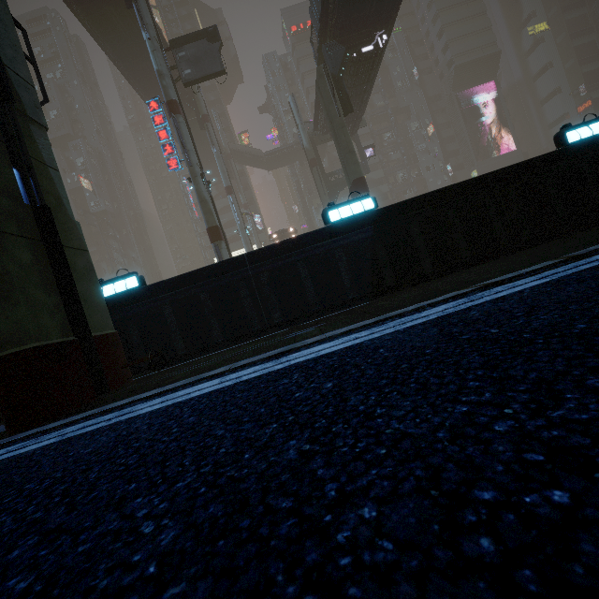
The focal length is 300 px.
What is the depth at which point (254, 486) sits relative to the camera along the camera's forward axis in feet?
3.34

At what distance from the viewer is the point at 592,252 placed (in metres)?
3.61

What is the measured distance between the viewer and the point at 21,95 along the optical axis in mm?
5805

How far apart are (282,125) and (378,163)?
69.6 ft

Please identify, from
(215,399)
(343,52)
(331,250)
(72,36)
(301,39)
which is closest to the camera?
(215,399)

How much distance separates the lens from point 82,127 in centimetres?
6325

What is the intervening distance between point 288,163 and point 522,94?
66.3m

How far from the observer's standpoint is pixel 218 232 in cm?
2033

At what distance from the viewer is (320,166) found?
3700cm

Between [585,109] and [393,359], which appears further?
[585,109]

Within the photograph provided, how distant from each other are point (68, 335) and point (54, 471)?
156 inches

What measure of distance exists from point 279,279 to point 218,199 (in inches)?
2378

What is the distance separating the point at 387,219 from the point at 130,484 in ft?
22.7

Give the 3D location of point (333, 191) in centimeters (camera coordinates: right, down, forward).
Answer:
(419, -1325, 3672)

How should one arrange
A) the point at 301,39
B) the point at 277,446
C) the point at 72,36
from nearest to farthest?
the point at 277,446, the point at 301,39, the point at 72,36

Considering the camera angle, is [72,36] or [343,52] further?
[72,36]

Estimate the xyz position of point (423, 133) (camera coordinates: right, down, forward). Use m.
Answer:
(25.12, -33.65, 60.66)

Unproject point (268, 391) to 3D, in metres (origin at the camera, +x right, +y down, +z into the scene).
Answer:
(-0.22, 0.66, 2.14)

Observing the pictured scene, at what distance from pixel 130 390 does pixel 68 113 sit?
277 feet

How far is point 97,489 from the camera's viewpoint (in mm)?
1422

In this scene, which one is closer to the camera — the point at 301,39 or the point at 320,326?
the point at 320,326

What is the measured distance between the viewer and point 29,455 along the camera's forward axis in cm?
261

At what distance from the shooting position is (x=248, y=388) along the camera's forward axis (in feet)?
7.91
